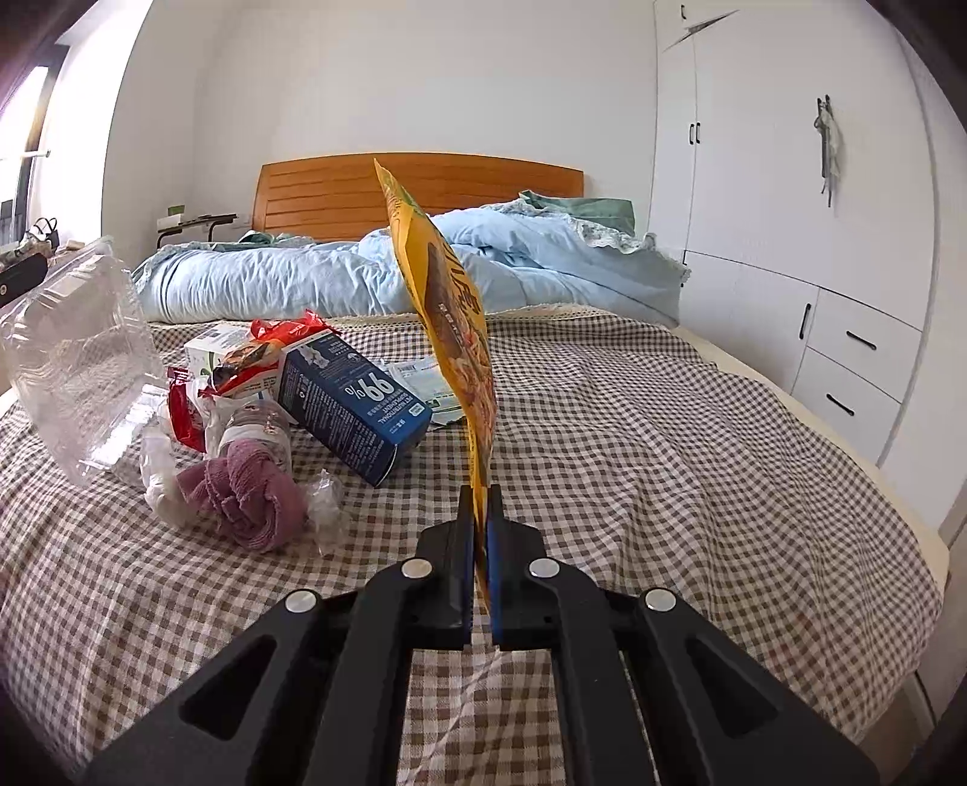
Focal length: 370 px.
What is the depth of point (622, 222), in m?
0.738
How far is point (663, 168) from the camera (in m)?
1.617
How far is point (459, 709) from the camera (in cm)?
13.3
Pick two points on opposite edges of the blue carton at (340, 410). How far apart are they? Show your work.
Physical size ≈ 8.2 cm
Edge pixels: (317, 440), (376, 366)
Size in the image = sqrt((376 - 317)^2 + (440 - 366)^2) = 95 px
